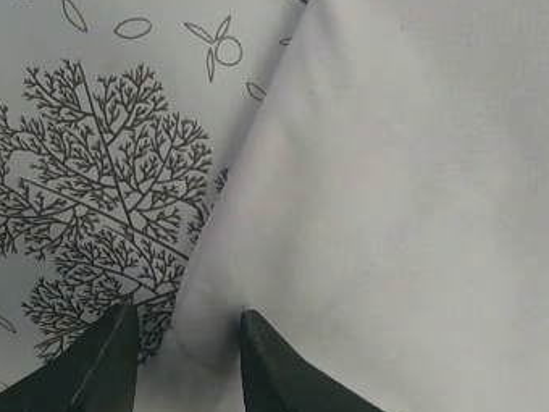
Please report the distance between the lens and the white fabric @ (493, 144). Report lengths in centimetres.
About 14.6 cm.
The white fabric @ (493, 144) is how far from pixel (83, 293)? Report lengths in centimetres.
About 9.8 cm.
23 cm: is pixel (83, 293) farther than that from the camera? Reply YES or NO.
NO.
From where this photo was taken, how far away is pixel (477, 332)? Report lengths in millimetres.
About 160 mm.
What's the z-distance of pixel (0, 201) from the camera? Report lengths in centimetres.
About 13.5 cm.
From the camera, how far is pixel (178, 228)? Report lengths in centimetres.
About 14.2 cm.
